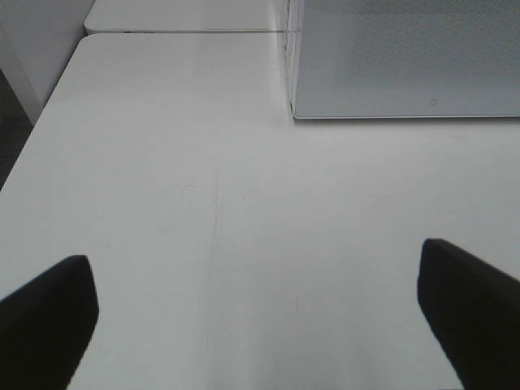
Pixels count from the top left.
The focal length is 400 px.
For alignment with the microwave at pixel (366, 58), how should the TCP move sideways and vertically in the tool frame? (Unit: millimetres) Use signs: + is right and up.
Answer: [129, 35]
